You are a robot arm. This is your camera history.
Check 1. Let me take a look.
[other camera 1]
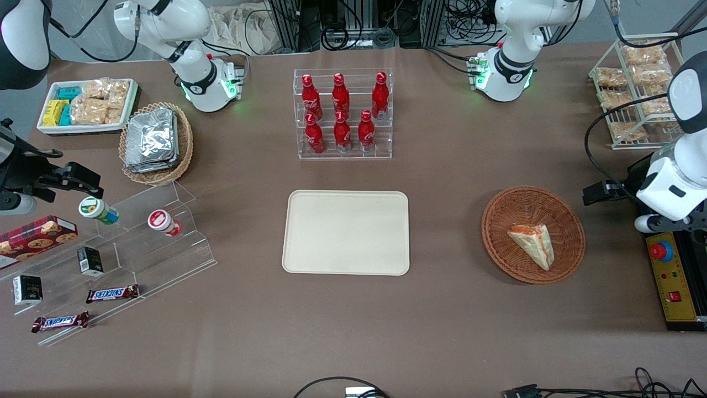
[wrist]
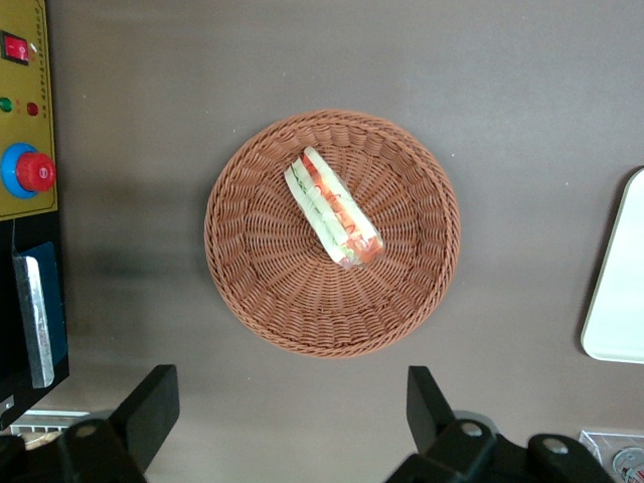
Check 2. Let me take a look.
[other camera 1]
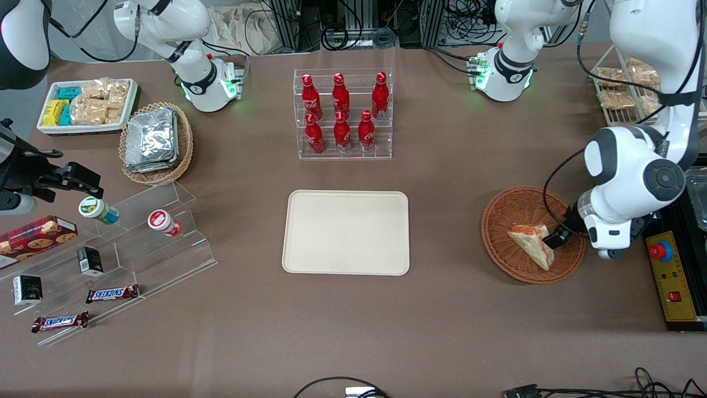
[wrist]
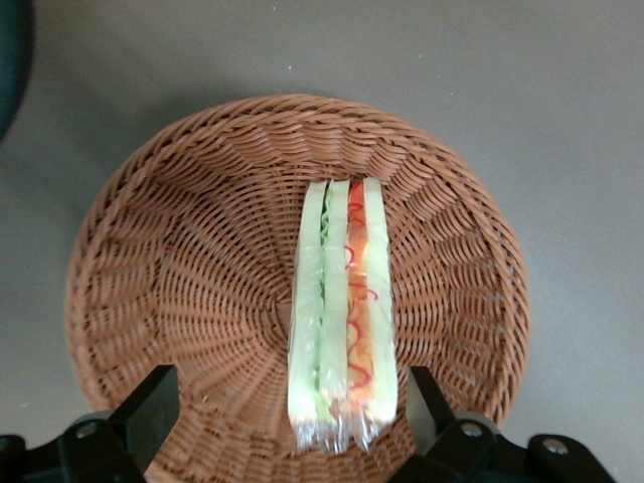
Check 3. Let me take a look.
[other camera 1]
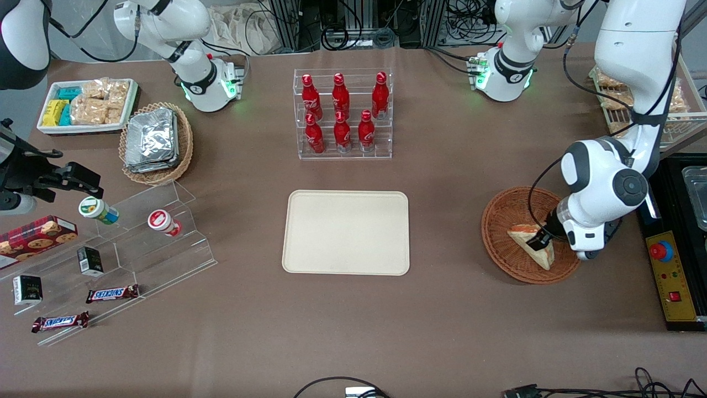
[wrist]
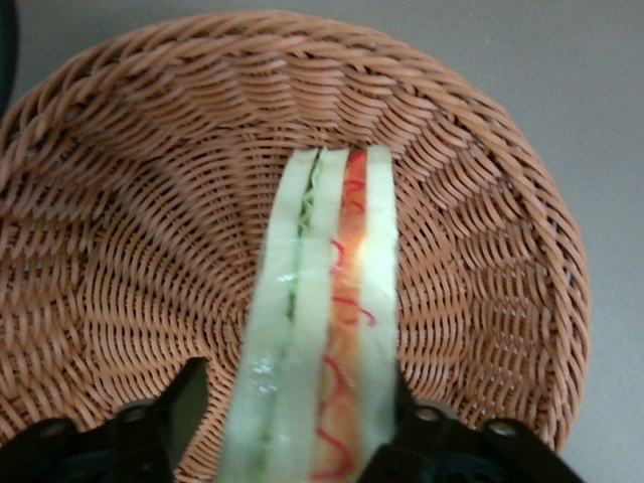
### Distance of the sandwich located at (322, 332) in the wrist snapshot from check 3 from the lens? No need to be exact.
Roughly 13 cm.

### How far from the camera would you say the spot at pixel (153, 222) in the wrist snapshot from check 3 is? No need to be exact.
Roughly 20 cm.

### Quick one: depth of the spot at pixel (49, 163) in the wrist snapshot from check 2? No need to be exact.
Roughly 28 cm.

